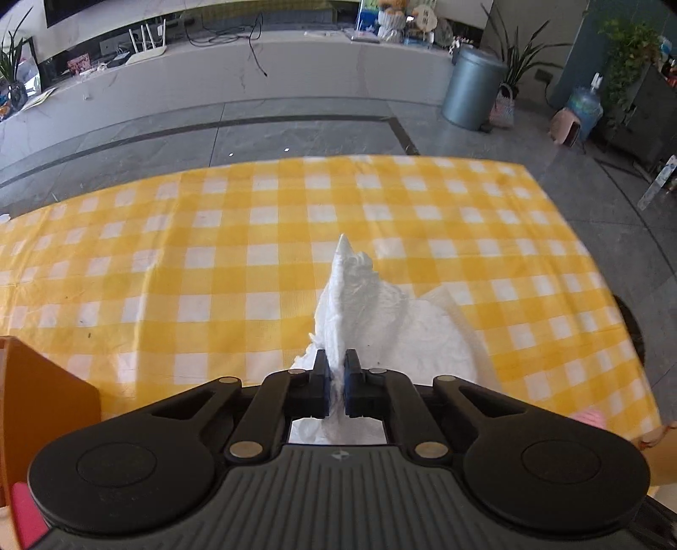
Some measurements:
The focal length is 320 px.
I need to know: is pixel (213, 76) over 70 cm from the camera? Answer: yes
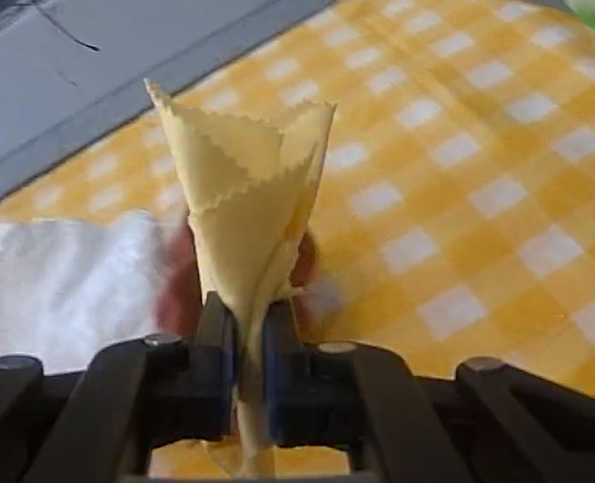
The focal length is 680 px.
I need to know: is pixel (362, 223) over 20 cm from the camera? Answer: yes
